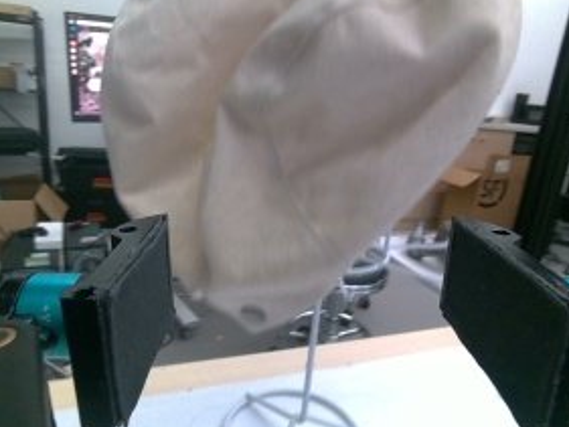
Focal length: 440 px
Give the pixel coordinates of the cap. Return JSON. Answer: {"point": [302, 134]}
